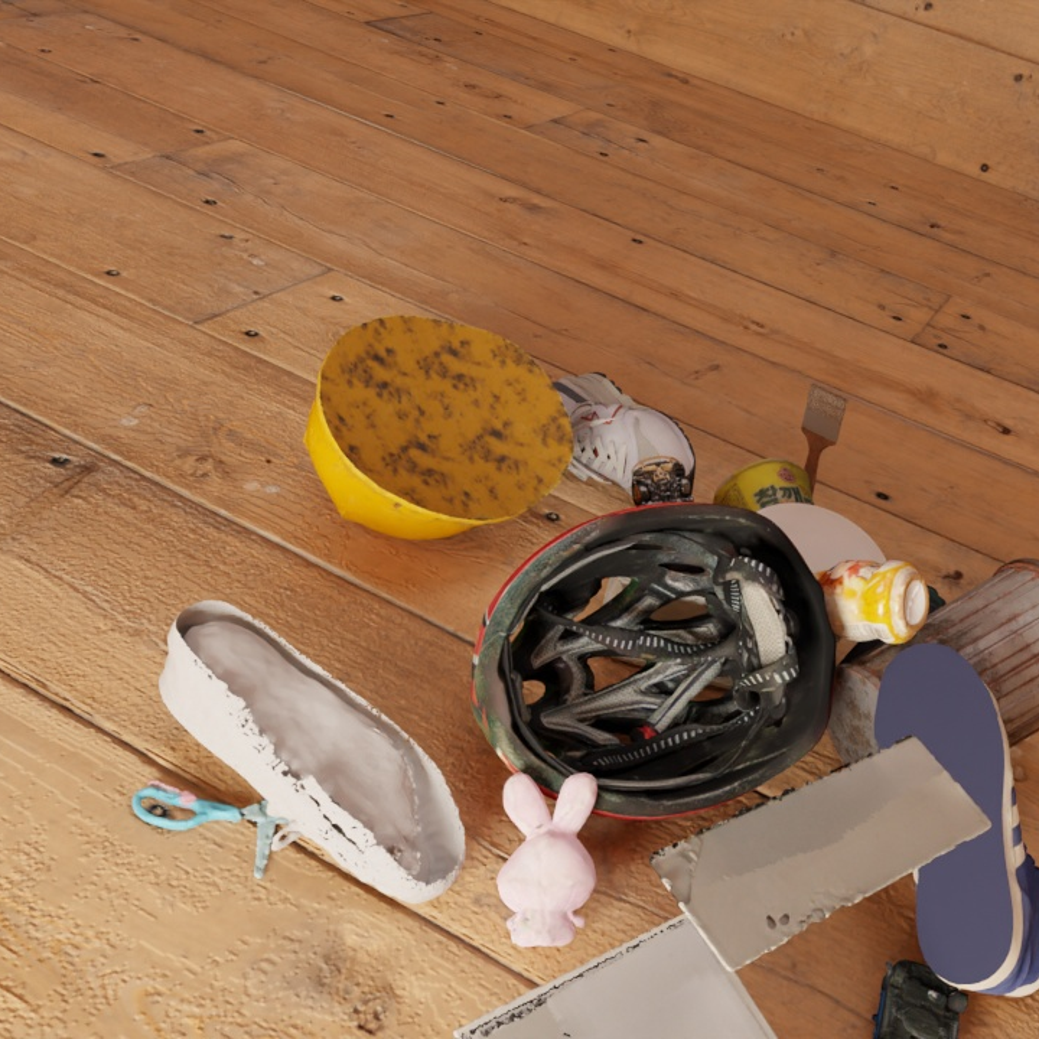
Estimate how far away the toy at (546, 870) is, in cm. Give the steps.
Opposite edges: (525, 774), (522, 947)
Physical size across the view ≈ 11.1 cm
Size in the image = √((525 − 522)² + (947 − 774)²) = 173 px
Focal length ≈ 1320 px
Depth = focal length × physical size ÷ size in the image = 1320 × 11.1 ÷ 173 = 84.7 cm
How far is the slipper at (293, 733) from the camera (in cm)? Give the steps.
Opposite edges: (166, 648), (460, 871)
Physical size across the view ≈ 23.8 cm
Size in the image = √((460 − 166)² + (871 − 648)²) = 369 px
Depth = focal length × physical size ÷ size in the image = 1320 × 23.8 ÷ 369 = 85.1 cm
